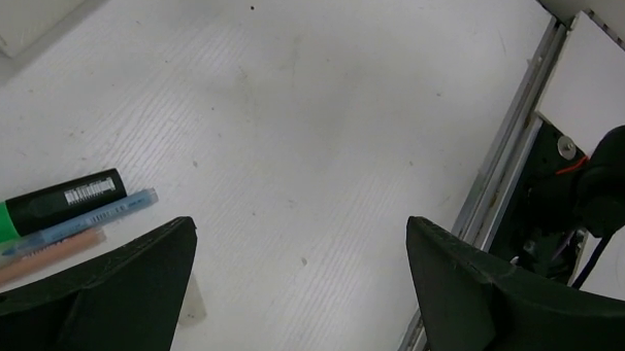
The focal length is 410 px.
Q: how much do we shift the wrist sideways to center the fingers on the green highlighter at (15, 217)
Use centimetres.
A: 19.5 to the left
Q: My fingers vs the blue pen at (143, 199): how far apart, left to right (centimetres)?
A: 12.3 to the left
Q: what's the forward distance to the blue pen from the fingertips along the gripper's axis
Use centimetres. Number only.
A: 10.2
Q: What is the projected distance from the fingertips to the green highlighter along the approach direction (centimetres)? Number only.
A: 7.1
